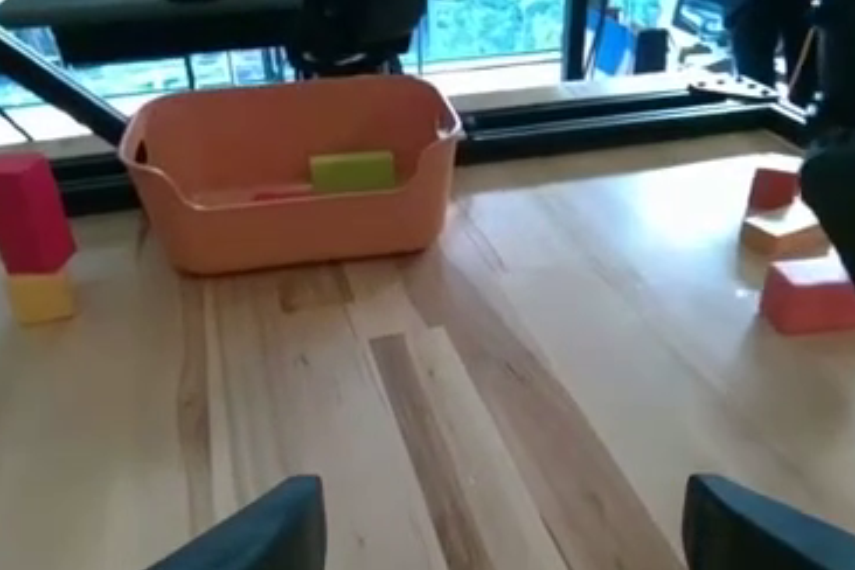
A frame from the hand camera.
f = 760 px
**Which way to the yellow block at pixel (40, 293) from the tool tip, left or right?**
The yellow block at pixel (40, 293) is positioned to the gripper's left.

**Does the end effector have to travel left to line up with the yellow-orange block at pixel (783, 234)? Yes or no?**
No.

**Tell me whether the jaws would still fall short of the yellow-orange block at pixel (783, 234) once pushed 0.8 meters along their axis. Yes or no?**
No.

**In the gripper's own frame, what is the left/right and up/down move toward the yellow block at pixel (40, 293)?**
The alignment correction needed for the yellow block at pixel (40, 293) in the gripper's frame is 0.242 meters to the left and 0.053 meters down.

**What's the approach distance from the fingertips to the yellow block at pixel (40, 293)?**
Along the gripper's pointing direction, the yellow block at pixel (40, 293) lies ahead of the fingertips by 0.327 meters.

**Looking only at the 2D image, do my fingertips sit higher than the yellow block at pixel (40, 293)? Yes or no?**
No.

